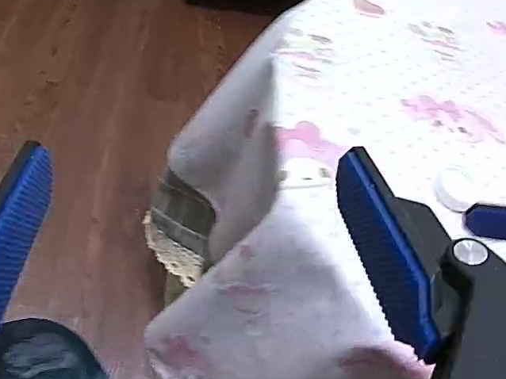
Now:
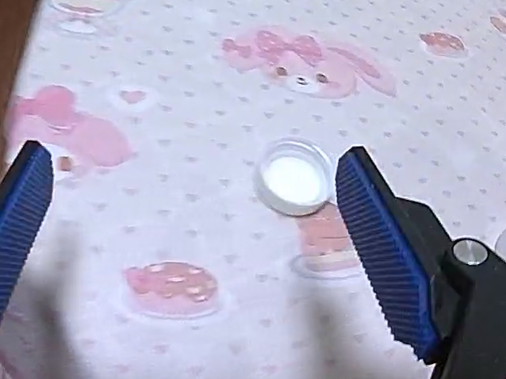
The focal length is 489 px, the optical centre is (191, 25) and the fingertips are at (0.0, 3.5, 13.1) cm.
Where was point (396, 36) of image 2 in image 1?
[503, 104]
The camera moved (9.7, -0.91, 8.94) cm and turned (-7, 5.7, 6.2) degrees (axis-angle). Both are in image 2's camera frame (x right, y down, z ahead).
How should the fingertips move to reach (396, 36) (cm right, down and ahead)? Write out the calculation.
In image 1: (503, 104)
Lens distortion: too large to triangulate
Depth ≈ 25.4 cm
Right of the camera ≈ 11.4 cm
Down from the camera ≈ 0.6 cm
From the fingertips = (right, down, depth) - fingertips = (11.4, 0.6, 25.4) - (0.0, 3.5, 13.1) = (11.4, -2.9, 12.3) cm
If I closed now, would that point be between the fingertips? no
